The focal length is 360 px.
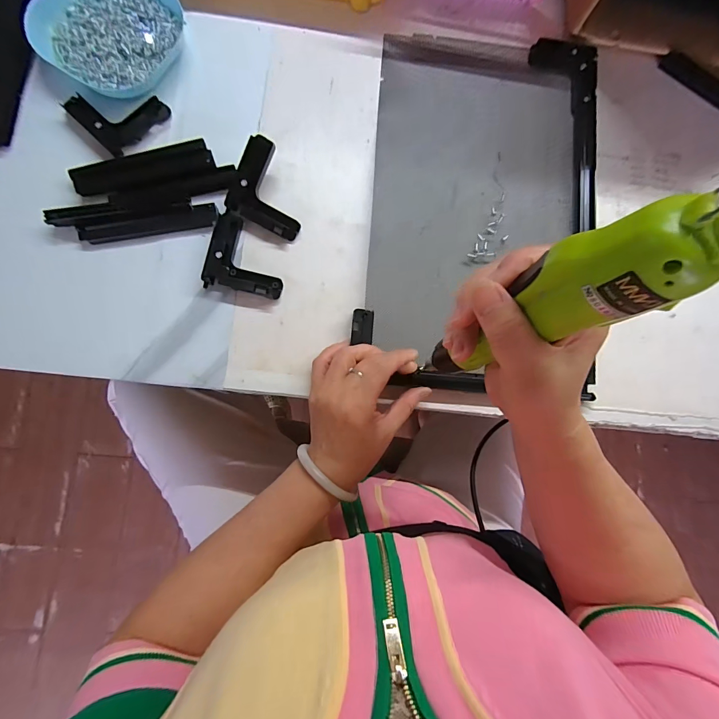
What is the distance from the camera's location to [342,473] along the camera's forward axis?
12.45 inches

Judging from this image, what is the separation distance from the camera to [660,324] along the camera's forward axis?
408 mm

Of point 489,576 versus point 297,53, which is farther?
point 297,53

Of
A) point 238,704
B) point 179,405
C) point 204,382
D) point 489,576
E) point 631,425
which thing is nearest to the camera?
point 238,704

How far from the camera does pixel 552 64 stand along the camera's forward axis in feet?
1.39

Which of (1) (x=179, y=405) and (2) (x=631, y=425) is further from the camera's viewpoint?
(1) (x=179, y=405)

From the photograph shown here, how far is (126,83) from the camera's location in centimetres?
37.2

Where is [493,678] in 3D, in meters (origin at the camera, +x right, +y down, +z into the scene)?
(0.072, 0.172, 0.194)

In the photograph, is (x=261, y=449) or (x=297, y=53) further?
(x=261, y=449)

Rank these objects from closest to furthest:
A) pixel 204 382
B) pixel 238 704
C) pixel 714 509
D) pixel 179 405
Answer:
pixel 238 704 → pixel 204 382 → pixel 179 405 → pixel 714 509

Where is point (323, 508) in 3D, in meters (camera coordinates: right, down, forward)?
(-0.032, 0.130, 0.318)

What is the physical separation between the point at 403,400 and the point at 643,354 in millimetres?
285

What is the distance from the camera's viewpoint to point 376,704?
184mm

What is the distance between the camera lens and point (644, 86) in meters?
0.44

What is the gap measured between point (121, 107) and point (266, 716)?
506 mm

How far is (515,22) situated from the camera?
43.7 cm

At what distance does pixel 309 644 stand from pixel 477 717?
9.2cm

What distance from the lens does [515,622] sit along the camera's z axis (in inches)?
8.53

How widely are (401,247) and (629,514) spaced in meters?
0.30

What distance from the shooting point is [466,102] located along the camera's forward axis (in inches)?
16.37

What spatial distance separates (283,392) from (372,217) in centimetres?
20.0

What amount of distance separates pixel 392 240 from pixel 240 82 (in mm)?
232

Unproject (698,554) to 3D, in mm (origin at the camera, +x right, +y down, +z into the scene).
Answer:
(1110, 642, 1180)
